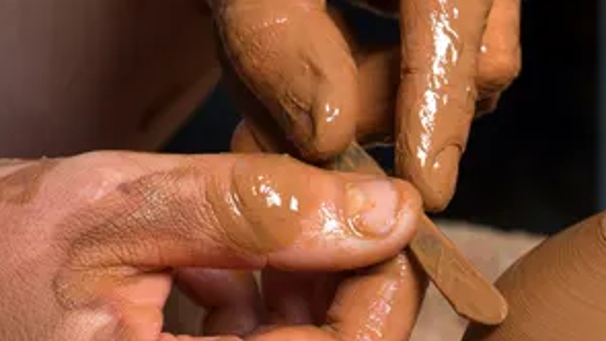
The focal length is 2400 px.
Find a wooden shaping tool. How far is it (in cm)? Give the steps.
Position in the image: (424, 245)
Edge pixels: (247, 118), (504, 317)
Span in pixels = √((504 - 247)² + (317 - 118)²) = 325 px
True span ≈ 7.5 cm
Depth = focal length × true span / span in pixels = 2400 × 7.5 / 325 = 55.4 cm
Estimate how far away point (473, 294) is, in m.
0.559
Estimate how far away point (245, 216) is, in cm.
53.1
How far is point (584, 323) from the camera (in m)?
0.549
